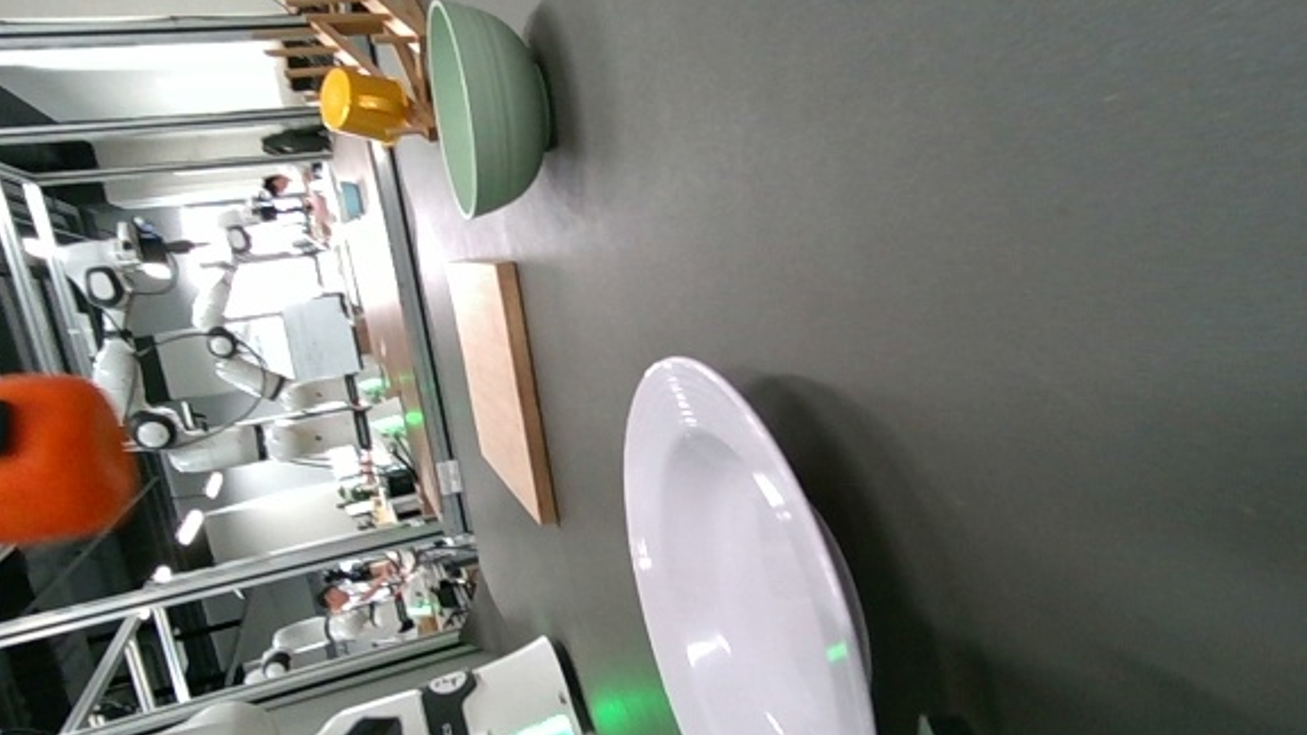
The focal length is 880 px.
Determine the length of the yellow cup seen at (366, 105). Use a full sentence.
Answer:
At its longest, the yellow cup seen at (366, 105) measures roughly 0.094 m.
I'm wondering whether the yellow cup seen at (366, 105) is less wide than 0.028 m. True or false?
Answer:
false
How much is the distance from the bowl seen at (486, 82) to the plate seen at (749, 604)? Use a full sentence.
Answer:
The estimated distance from the plate seen at (749, 604) to the bowl seen at (486, 82) is 0.336 m.
